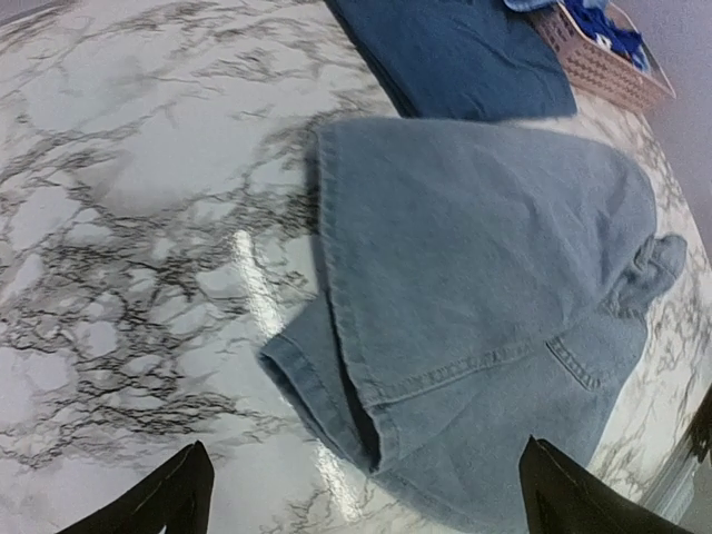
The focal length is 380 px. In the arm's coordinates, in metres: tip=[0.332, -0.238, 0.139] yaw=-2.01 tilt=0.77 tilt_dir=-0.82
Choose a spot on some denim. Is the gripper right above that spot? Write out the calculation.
Denim: at (497, 266)
Spot straight below the gripper: (293, 418)
Error right in the image: about 0.133 m
Error up in the image: about 0.097 m
Image right, in the arm's axes = (cos(yaw), sin(yaw)) = (cos(-2.01), sin(-2.01)) = (-0.425, -0.905)
Image up, in the arm's axes = (-sin(yaw), cos(yaw)) = (0.905, -0.425)
Move = error right * image right + error up * image up = 0.133 * (-0.425, -0.905) + 0.097 * (0.905, -0.425) = (0.031, -0.162) m
Goal = tip + move = (0.332, -0.238) + (0.031, -0.162) = (0.363, -0.400) m
Length of the move = sqrt(0.031^2 + (-0.162)^2) = 0.165 m
Lined up (within 0.02 m)? 0.165 >= 0.02, so no
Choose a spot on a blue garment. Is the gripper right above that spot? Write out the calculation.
Blue garment: at (468, 60)
Spot straight below the gripper: (293, 418)
Error right in the image: about 0.152 m
Error up in the image: about 0.316 m
Image right, in the arm's axes = (cos(yaw), sin(yaw)) = (cos(-2.01), sin(-2.01)) = (-0.425, -0.905)
Image up, in the arm's axes = (-sin(yaw), cos(yaw)) = (0.905, -0.425)
Move = error right * image right + error up * image up = 0.152 * (-0.425, -0.905) + 0.316 * (0.905, -0.425) = (0.221, -0.272) m
Goal = tip + move = (0.332, -0.238) + (0.221, -0.272) = (0.553, -0.510) m
Length of the move = sqrt(0.221^2 + (-0.272)^2) = 0.350 m
Lined up (within 0.02 m)? 0.350 >= 0.02, so no
